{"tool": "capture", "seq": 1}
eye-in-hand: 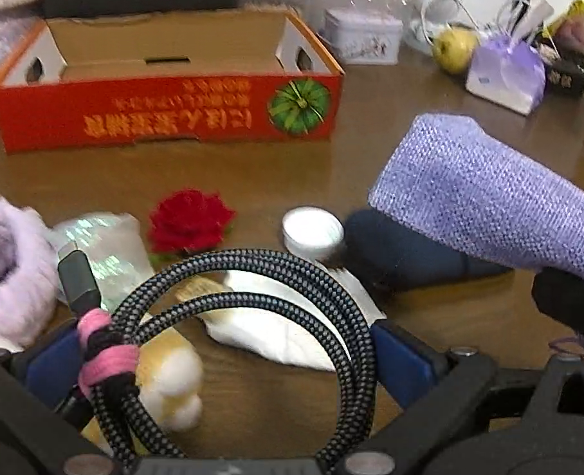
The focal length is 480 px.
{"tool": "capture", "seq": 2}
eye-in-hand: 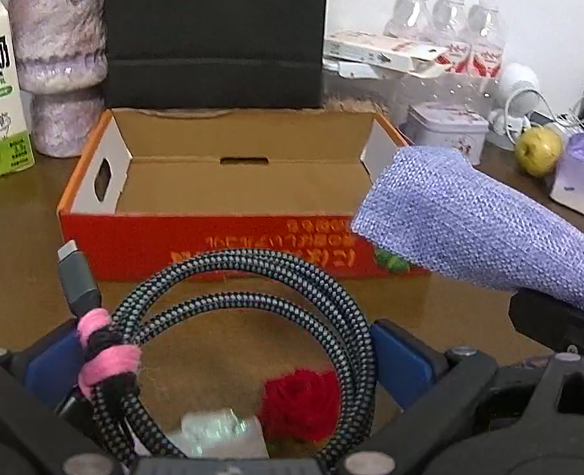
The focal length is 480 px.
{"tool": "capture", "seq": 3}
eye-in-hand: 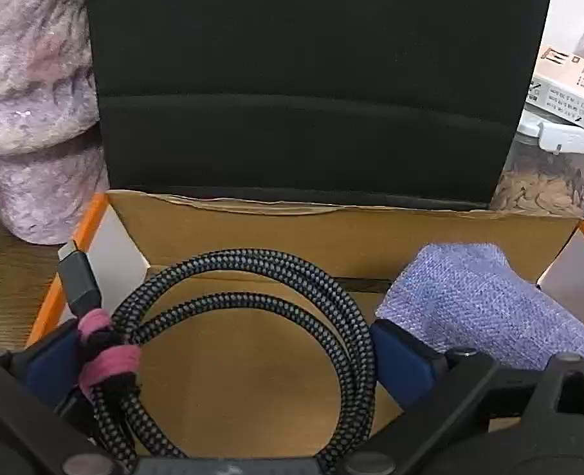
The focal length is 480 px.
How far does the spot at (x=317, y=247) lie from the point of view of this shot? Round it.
12 inches

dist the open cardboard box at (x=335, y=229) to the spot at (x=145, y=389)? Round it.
6 inches

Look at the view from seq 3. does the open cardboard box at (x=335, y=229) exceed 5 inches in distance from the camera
Yes

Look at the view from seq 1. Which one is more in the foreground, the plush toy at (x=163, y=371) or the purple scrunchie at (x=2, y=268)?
The plush toy

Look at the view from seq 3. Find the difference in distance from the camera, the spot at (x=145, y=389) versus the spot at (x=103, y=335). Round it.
5 inches

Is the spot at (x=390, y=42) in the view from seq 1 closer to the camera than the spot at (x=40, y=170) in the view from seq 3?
No

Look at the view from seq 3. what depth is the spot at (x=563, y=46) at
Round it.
14 inches

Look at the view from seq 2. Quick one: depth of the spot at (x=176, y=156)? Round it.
22 inches

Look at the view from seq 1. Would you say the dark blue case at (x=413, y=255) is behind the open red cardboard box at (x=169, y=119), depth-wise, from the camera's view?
No

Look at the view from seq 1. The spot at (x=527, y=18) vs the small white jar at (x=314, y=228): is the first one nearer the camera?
No

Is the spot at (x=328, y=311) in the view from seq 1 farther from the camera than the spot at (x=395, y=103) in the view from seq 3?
No

